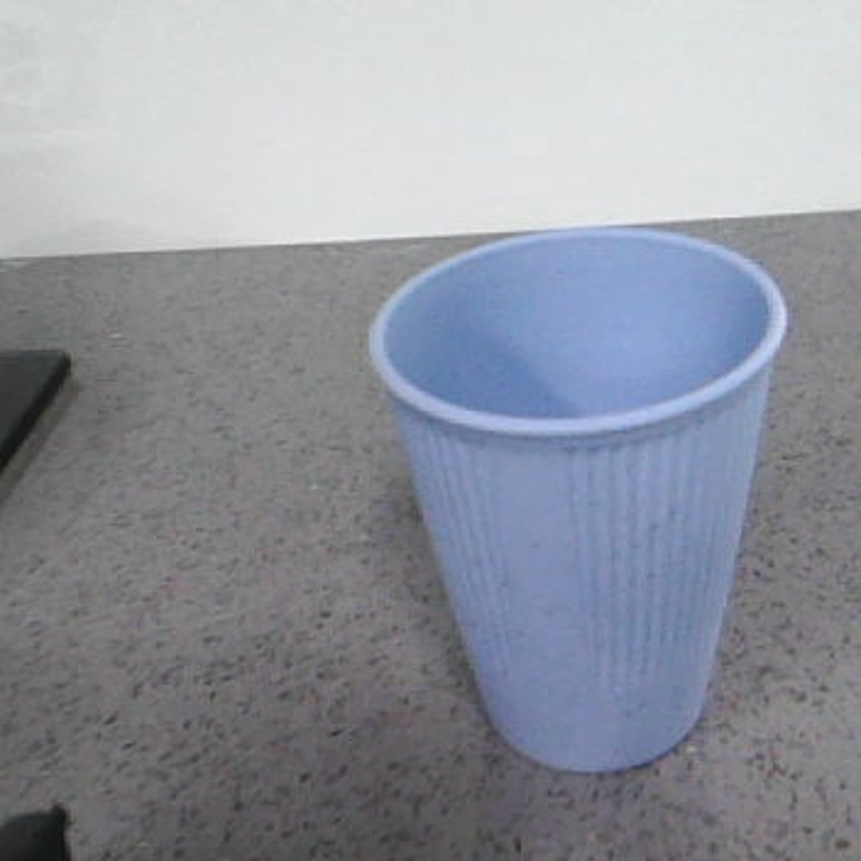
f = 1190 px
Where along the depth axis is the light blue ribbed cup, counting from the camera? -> 28.7 centimetres
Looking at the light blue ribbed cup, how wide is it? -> 7.0 centimetres
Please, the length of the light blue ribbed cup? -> 11.7 centimetres
